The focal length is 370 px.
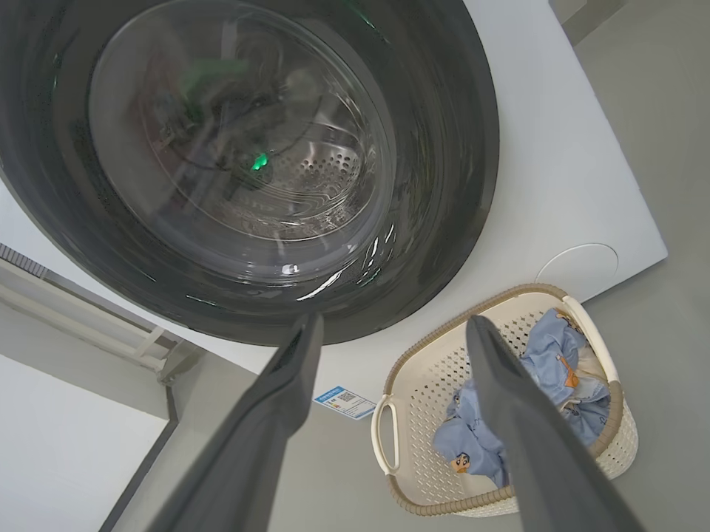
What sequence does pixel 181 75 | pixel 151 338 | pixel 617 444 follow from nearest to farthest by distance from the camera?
pixel 617 444, pixel 181 75, pixel 151 338

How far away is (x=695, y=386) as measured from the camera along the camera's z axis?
353mm

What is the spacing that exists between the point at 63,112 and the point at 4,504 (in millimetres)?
1688

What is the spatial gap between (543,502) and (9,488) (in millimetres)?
1903

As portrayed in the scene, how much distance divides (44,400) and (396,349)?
1345 millimetres

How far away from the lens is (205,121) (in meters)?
0.38

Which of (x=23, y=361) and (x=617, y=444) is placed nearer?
(x=617, y=444)

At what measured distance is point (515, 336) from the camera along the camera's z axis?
19.02 inches

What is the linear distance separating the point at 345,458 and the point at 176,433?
0.99 meters

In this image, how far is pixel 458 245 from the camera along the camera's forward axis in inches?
14.71

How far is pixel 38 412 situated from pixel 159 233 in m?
1.29

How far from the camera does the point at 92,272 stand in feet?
1.41

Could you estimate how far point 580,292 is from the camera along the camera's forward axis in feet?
1.53

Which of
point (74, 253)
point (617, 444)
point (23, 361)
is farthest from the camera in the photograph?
point (23, 361)

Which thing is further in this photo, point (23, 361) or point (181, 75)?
point (23, 361)

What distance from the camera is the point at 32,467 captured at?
4.263 feet

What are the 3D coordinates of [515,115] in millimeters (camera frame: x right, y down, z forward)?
(150, -140, 329)

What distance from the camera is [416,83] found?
0.29 metres

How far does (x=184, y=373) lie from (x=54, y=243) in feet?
4.84

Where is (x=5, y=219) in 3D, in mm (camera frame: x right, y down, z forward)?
(-392, -52, 424)

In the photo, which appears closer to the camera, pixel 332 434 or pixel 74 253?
pixel 74 253

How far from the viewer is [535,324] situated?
42.4 cm

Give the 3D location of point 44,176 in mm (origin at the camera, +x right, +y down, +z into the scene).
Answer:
(-301, -87, 367)
